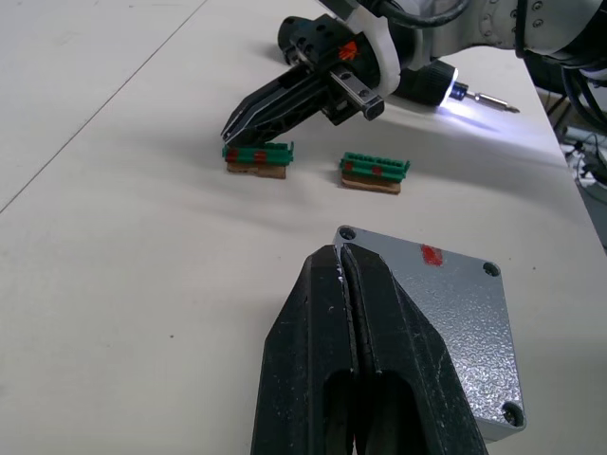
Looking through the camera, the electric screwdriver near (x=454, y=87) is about 34.4 centimetres away.
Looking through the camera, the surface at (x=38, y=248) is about 19.4 centimetres away.
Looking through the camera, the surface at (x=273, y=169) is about 24.7 centimetres away.
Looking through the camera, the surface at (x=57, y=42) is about 33.5 centimetres away.
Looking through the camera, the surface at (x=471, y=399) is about 11.8 centimetres away.
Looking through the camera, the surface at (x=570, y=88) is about 27.7 centimetres away.
